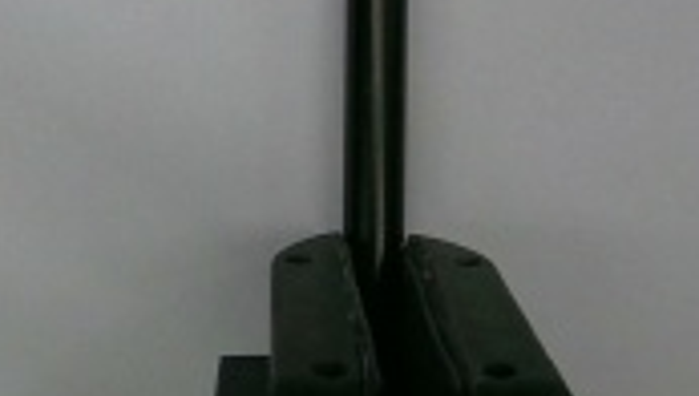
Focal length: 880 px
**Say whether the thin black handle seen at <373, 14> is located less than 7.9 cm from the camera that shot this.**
no

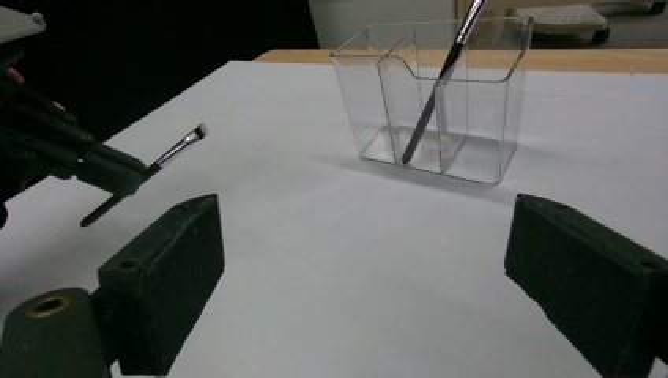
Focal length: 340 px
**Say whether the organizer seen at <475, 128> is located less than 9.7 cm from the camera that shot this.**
no

